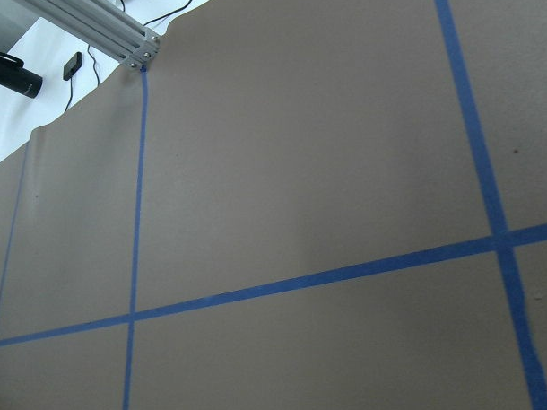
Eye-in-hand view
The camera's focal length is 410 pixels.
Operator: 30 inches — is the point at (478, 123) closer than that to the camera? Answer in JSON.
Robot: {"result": true}
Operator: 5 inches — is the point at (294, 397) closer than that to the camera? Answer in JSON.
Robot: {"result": false}
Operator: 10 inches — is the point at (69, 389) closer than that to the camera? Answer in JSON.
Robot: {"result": false}
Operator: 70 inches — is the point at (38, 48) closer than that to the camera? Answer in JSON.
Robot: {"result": true}
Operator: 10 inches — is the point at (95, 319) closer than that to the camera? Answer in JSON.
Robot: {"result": false}
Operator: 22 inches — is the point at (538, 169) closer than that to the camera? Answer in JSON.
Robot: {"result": true}
